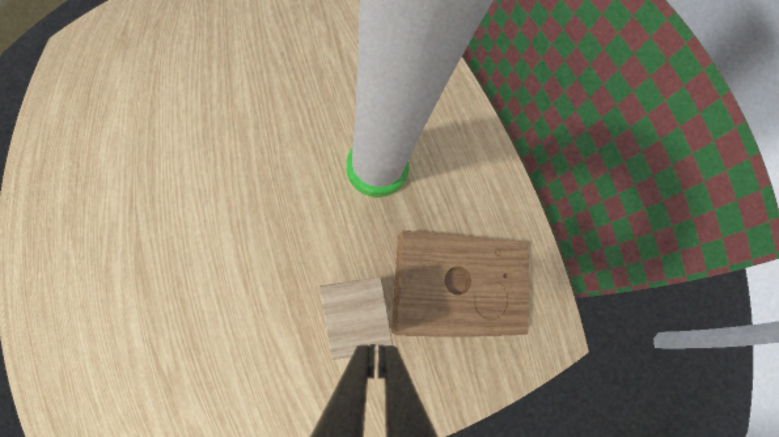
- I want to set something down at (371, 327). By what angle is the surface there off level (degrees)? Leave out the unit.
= 0
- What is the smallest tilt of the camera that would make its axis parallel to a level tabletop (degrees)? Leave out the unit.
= 71
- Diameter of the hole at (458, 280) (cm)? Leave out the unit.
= 3.7
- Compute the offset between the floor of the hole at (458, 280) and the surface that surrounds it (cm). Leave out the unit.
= 1.9
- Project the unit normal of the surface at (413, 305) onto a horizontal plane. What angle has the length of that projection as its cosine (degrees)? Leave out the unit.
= 90
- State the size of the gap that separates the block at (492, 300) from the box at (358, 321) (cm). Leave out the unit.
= 2.2
